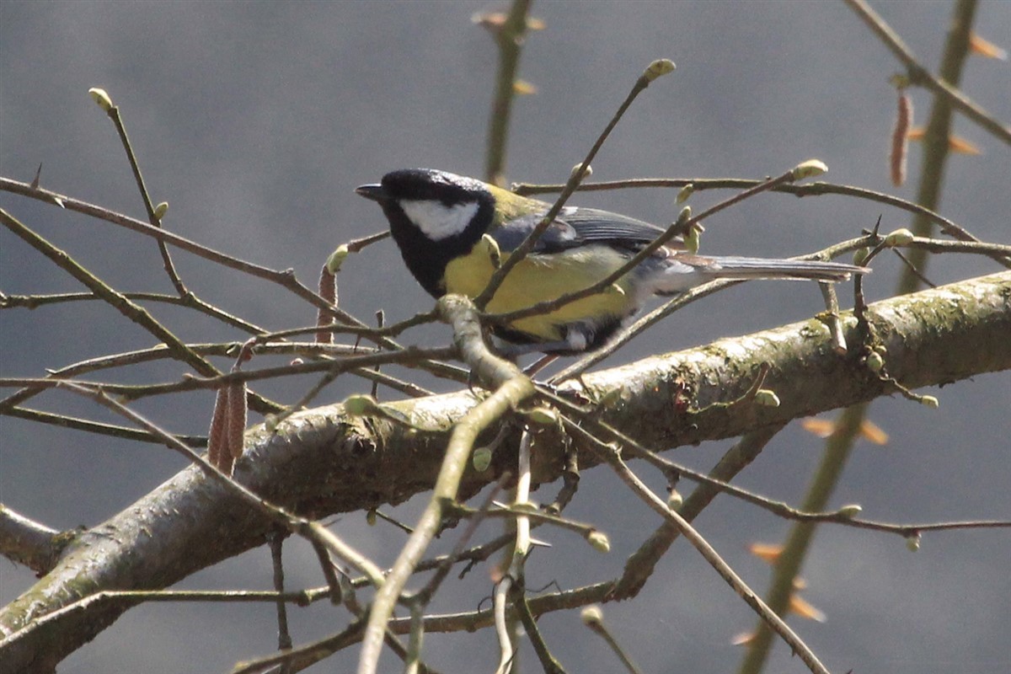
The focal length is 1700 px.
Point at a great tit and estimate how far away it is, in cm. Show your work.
Pixel: (554, 262)
Opposite edges: (360, 193), (865, 270)
Size in pixels = sqrt((865 - 360)**2 + (270 - 193)**2) = 511 px
Actual size ~ 13.8 cm
Depth = focal length * actual size / size in pixels = 1700 * 13.8 / 511 = 45.9 cm
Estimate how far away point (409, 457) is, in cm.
36.0
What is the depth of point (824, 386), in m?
0.40
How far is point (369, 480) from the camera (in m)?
0.36
